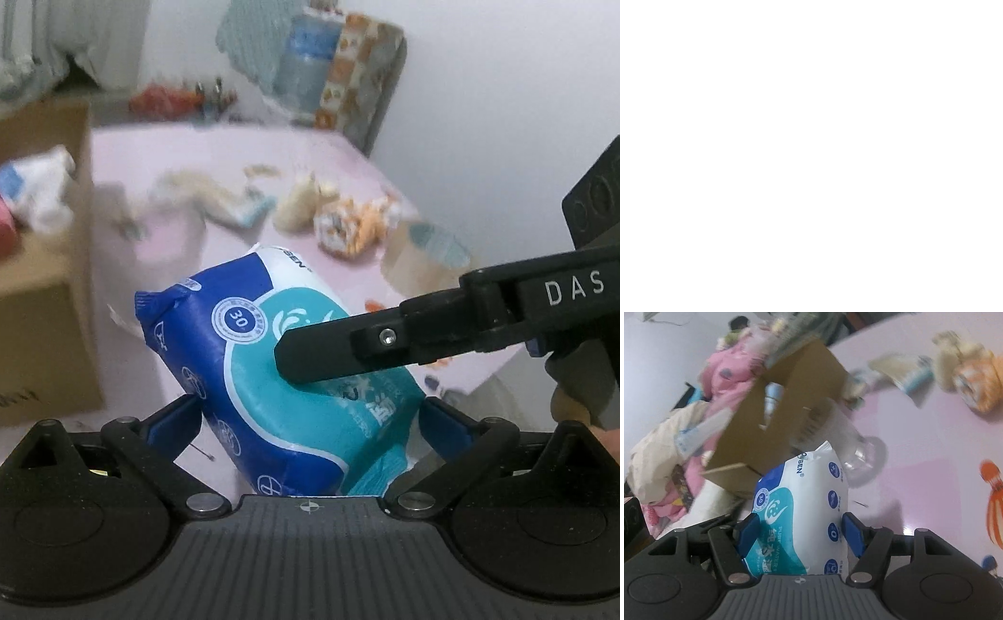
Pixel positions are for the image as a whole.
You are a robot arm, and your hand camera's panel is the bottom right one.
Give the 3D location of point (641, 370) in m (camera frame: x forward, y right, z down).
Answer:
(1.692, -2.069, -1.181)

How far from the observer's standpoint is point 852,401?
357mm

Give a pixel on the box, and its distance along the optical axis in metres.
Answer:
[689, 432], 0.546 metres

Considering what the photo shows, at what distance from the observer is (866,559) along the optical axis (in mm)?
69

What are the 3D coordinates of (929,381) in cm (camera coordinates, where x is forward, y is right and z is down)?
(25.3, 17.0, -12.2)

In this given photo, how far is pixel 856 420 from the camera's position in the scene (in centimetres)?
32.1

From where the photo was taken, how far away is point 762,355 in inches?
33.28

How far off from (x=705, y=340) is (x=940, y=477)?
10.646ft

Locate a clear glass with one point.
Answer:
[846, 441]

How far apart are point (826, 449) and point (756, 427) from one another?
0.366m

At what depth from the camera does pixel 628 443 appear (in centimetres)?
161.7

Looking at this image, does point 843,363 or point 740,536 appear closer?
point 740,536

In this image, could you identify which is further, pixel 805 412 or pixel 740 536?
pixel 805 412

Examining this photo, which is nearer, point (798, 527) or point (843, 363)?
point (798, 527)

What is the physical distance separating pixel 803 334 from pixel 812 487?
0.786 meters

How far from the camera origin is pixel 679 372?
2.073 metres

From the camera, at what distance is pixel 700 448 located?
0.564 metres

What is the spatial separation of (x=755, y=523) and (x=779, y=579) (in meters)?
0.067

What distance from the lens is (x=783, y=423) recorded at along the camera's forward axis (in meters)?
0.276
